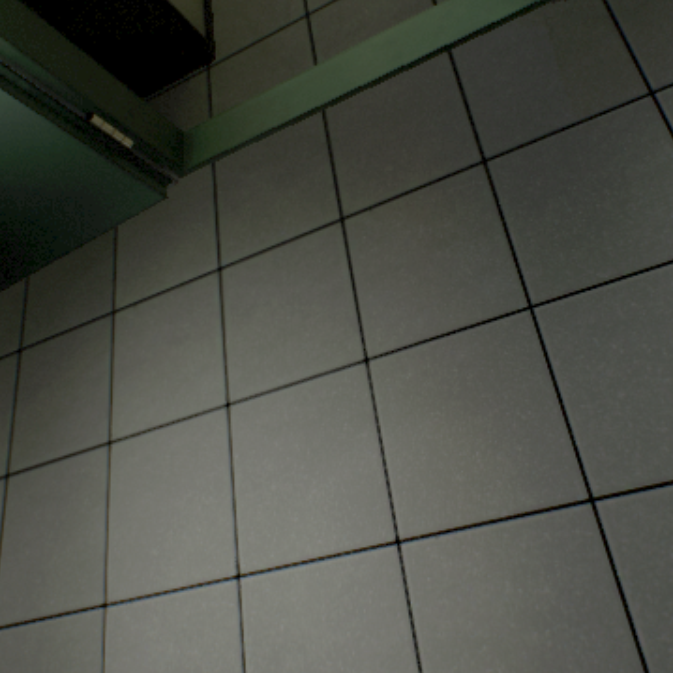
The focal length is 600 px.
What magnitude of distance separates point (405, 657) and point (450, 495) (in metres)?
0.39

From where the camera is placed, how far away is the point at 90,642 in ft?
6.55

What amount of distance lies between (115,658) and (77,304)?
127cm

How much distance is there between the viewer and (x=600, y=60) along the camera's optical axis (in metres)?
1.68

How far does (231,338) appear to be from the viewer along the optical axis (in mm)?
2063

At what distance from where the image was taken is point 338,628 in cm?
163

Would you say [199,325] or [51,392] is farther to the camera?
[51,392]

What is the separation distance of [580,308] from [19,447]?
2079mm

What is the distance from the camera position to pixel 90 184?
2.22 meters

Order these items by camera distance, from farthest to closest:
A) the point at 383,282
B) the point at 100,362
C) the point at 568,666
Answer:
the point at 100,362, the point at 383,282, the point at 568,666

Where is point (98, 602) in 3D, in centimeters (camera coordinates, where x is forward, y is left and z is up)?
(202, 73, -81)

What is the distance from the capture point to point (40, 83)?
1894 mm

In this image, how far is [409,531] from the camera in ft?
5.26

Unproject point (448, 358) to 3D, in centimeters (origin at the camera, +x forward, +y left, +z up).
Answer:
(167, -32, -6)

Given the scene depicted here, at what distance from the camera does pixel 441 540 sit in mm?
1557

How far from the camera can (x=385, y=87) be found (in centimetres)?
205

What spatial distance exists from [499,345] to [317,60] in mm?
1366

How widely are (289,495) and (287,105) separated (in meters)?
1.39

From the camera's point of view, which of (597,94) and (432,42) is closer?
(597,94)

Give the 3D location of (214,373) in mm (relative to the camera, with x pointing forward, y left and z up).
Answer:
(2056, 398, -113)

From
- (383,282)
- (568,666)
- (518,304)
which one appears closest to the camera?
(568,666)

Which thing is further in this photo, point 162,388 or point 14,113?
point 162,388

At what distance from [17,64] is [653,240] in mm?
1914
